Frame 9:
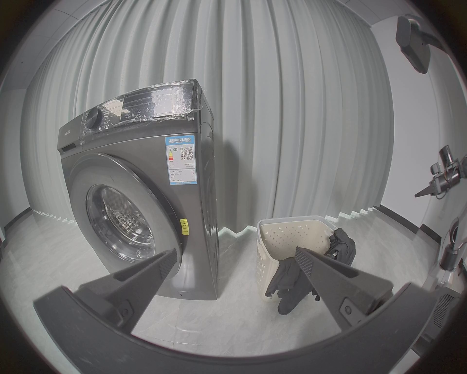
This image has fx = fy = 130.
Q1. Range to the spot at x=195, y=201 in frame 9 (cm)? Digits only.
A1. 29.7

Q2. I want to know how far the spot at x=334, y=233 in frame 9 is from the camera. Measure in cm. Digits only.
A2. 43.0

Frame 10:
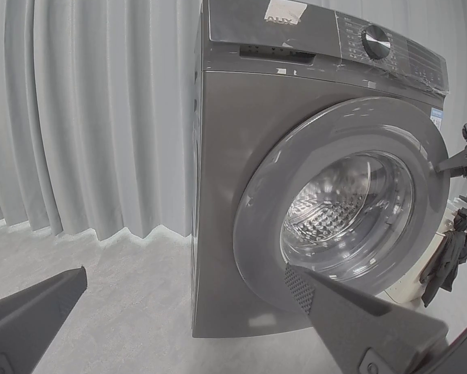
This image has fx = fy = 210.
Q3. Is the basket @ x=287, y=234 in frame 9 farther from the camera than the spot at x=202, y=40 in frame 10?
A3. Yes.

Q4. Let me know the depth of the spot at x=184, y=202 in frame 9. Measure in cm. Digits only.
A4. 29.6

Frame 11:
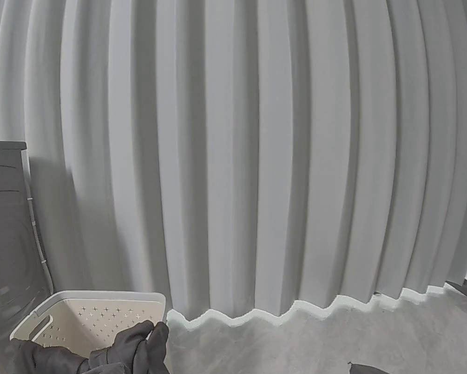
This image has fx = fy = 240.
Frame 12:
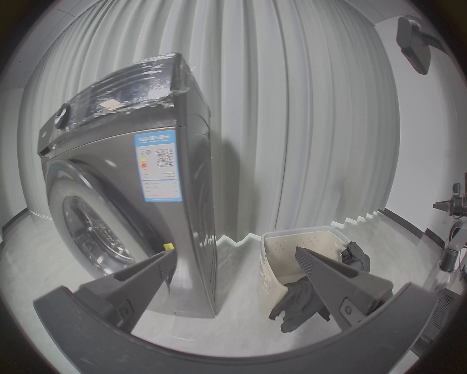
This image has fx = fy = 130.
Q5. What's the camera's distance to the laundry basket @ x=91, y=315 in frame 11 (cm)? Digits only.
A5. 59.2

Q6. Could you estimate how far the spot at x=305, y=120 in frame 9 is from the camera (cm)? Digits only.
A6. 79.4

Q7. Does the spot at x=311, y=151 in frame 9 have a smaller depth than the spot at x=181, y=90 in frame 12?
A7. No.

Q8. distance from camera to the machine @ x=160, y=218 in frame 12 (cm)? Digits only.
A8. 20.1

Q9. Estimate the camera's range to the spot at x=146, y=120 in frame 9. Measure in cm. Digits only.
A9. 21.8

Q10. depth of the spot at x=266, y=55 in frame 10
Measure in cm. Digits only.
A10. 27.9

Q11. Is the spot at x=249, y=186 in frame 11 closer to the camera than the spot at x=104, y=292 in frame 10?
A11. No.

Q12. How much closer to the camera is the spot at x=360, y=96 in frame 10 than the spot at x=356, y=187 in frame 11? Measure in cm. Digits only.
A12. 67.8

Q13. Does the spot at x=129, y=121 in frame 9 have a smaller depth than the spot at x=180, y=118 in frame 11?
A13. Yes.

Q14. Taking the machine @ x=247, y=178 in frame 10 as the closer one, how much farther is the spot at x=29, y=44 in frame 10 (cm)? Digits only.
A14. 8.2

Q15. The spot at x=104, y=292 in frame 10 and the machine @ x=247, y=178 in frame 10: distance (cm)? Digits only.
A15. 69.5

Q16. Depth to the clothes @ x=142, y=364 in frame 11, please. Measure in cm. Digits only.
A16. 34.2

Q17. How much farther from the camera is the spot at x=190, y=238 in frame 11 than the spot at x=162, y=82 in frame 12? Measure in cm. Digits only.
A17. 79.6

